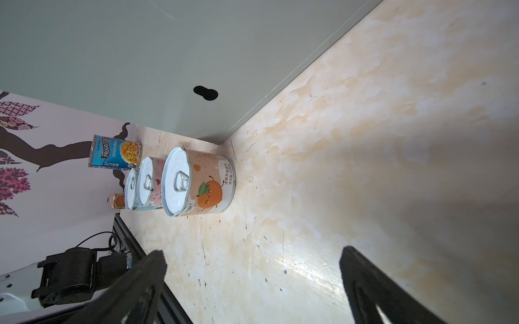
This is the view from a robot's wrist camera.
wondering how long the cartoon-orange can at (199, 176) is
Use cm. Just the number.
9.6
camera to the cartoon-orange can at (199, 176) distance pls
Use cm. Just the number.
19.3
